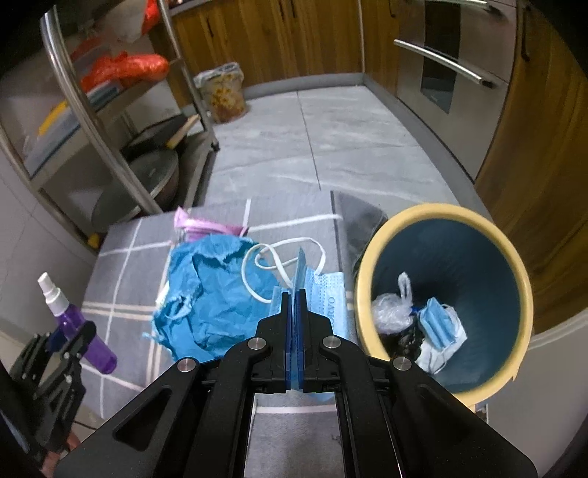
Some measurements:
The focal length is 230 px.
Could you tell me how far apart the spot at (x=326, y=66) and the spot at (x=107, y=215) really are? Answer in a sentence.

Measured in 3D, the distance from the spot at (x=326, y=66) to the spot at (x=107, y=215) is 53.4 inches.

The spot at (x=378, y=123) is how far from the camera? Answer in a sentence.

The range from the camera to the spot at (x=378, y=123) is 34.4 inches.

The spot at (x=305, y=325) or the spot at (x=398, y=153): which one is nearer the camera? Answer in a sentence.

Comparing how far the spot at (x=305, y=325) and the spot at (x=398, y=153) are from the camera, the nearer is the spot at (x=305, y=325).

Need the farther of the spot at (x=107, y=215) and the spot at (x=364, y=145) from the camera. Answer in a sentence.

Comparing the spot at (x=364, y=145) and the spot at (x=107, y=215), the more distant object is the spot at (x=364, y=145).

Which one's further back, the spot at (x=332, y=367) or the spot at (x=326, y=66)? Answer in a sentence.

Of the spot at (x=332, y=367) and the spot at (x=326, y=66), the one farther from the camera is the spot at (x=326, y=66).

I want to know how far the spot at (x=332, y=367) is from the spot at (x=398, y=153). Answer in a sentence.

The Euclidean distance from the spot at (x=332, y=367) to the spot at (x=398, y=153) measures 33.8 inches.

What's the length of the vector from the spot at (x=305, y=325) to the spot at (x=378, y=123)? Answer in a sentence.

The straight-line distance between the spot at (x=305, y=325) and the spot at (x=378, y=123) is 40.9 inches.

